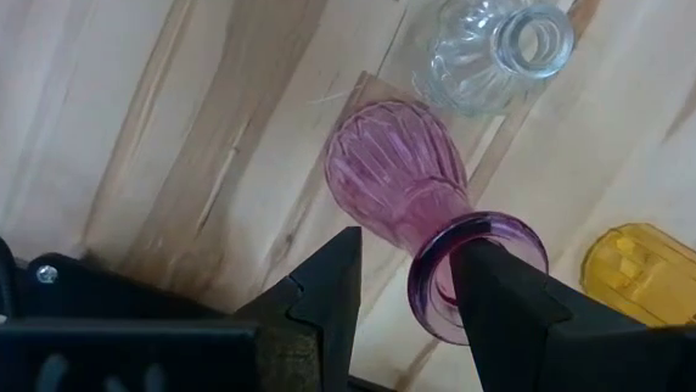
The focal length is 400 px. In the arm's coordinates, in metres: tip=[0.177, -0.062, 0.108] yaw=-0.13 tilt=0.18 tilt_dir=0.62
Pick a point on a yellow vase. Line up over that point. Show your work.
Yellow vase: pixel (647, 275)
Going straight down, the gripper lands at: (366, 162)
Error right in the image ≈ 0.162 m
Error up in the image ≈ -0.066 m
Image right, in the arm's axes = (cos(yaw), sin(yaw)) = (cos(-0.13), sin(-0.13)) = (0.992, -0.130)
Image up, in the arm's axes = (-sin(yaw), cos(yaw)) = (0.130, 0.992)
Move = error right * image right + error up * image up = 0.162 * (0.992, -0.130) + (-0.066) * (0.130, 0.992) = (0.152, -0.087) m
Goal = tip + move = (0.177, -0.062) + (0.152, -0.087) = (0.329, -0.149) m
Distance to move = sqrt(0.152^2 + (-0.087)^2) = 0.175 m
Lined up before moving (within 0.02 m)? 0.175 >= 0.02, so no
